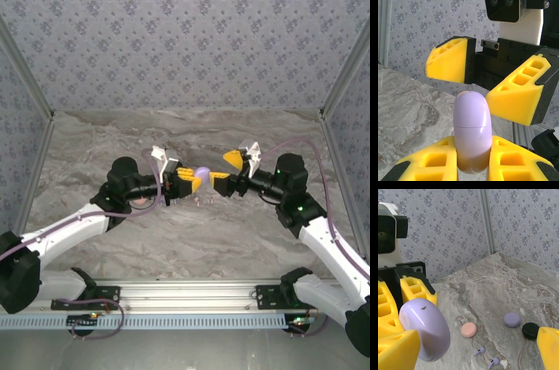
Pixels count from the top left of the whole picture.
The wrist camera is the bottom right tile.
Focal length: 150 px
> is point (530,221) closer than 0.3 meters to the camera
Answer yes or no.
No
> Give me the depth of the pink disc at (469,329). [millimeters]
About 443 millimeters
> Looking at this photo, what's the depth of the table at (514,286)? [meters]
About 0.585 meters
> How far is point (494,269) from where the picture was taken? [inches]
About 29.1 inches
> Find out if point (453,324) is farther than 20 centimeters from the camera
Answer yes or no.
Yes
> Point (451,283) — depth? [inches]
About 28.4 inches
